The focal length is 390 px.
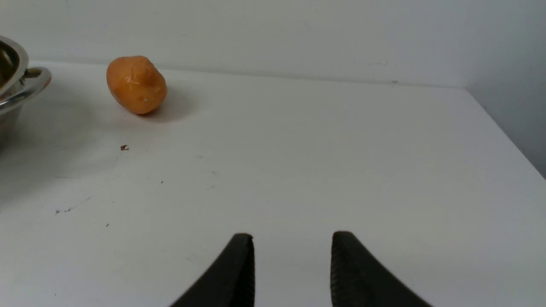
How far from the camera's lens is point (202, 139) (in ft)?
1.428

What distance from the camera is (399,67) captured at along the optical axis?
569mm

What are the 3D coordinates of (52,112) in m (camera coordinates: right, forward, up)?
(-0.272, 0.463, 0.058)

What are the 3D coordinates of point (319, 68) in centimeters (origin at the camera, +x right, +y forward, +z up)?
(5.7, 57.4, 13.7)

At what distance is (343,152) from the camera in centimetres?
43.0

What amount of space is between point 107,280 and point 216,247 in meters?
0.082

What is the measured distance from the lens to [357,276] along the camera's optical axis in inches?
3.46

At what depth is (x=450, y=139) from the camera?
46.6 cm

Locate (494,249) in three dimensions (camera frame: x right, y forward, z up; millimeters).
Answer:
(180, 329, -75)

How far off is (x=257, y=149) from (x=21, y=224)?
0.226 metres

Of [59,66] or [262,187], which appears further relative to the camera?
[59,66]

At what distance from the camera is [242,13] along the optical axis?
0.531 meters

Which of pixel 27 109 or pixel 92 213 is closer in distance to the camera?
pixel 92 213

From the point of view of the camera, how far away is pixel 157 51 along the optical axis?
56.9 centimetres

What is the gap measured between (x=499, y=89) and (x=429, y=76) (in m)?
0.111

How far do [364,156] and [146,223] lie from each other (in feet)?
0.773

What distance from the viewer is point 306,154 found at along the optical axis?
425 millimetres

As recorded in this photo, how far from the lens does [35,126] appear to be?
17.22 inches

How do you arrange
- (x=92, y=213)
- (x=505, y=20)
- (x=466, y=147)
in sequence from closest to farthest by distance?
(x=92, y=213), (x=466, y=147), (x=505, y=20)

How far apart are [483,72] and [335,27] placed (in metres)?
0.229

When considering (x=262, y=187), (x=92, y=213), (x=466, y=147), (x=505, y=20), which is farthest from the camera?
(x=505, y=20)

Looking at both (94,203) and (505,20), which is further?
(505,20)

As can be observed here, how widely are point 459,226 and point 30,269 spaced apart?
1.155 feet
